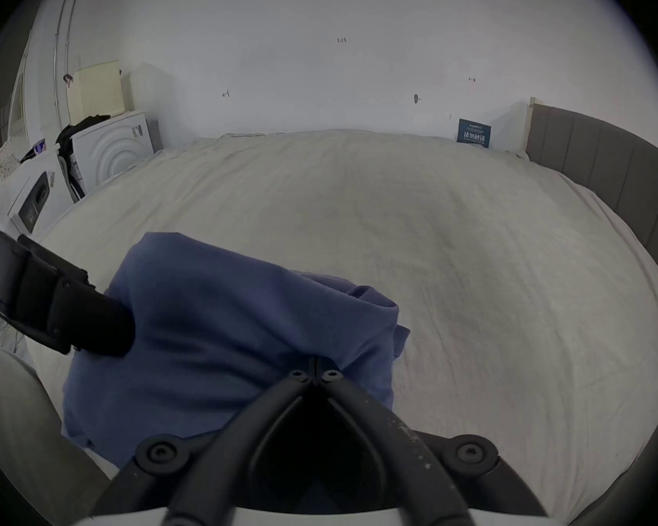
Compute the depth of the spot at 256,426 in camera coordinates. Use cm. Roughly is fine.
5 cm
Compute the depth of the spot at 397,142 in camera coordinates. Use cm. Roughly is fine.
62 cm
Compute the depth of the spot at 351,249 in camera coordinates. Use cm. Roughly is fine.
20 cm
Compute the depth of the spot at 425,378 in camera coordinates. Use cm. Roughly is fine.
11 cm
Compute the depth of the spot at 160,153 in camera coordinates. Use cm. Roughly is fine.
90 cm
